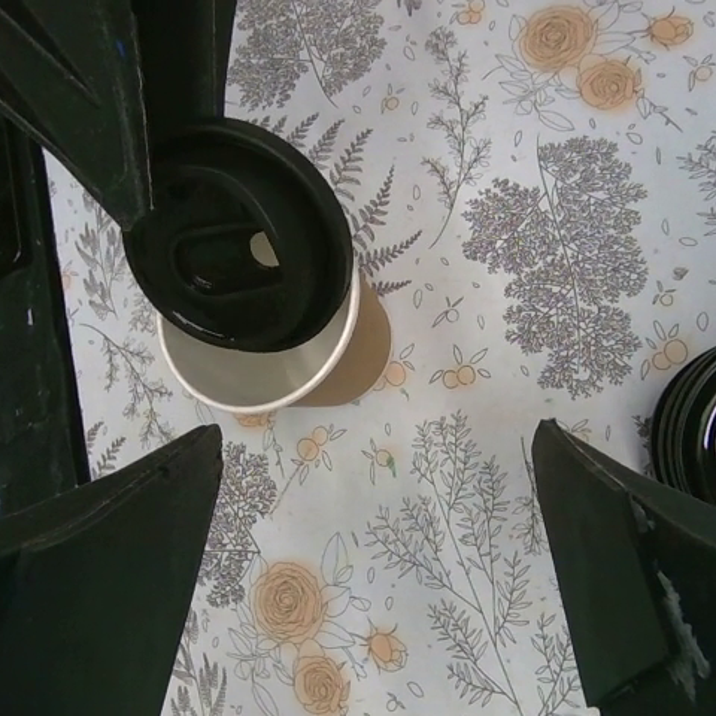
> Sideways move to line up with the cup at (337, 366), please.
left 0.6 inches
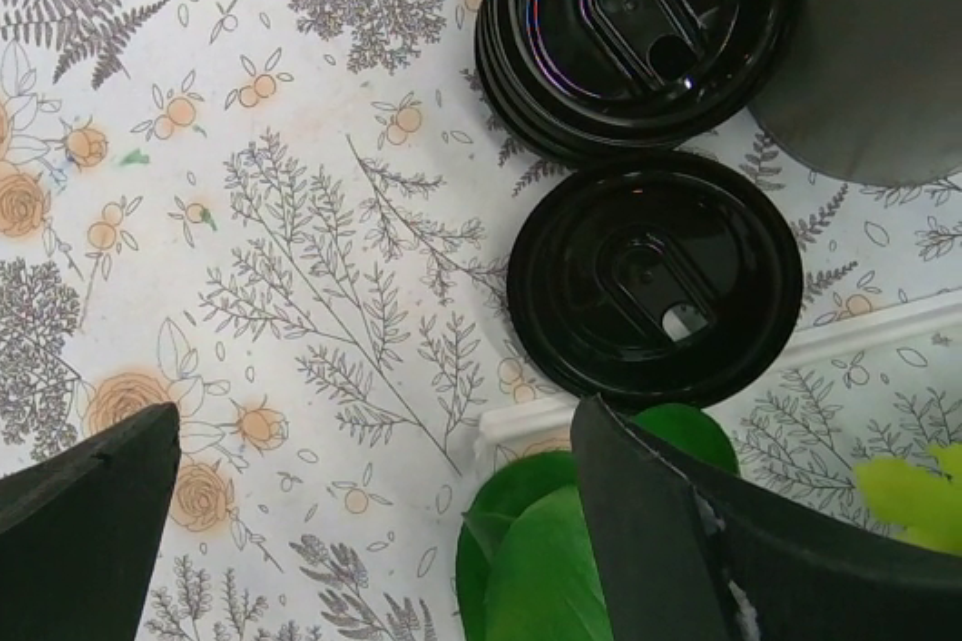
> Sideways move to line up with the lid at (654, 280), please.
right 3.7 inches
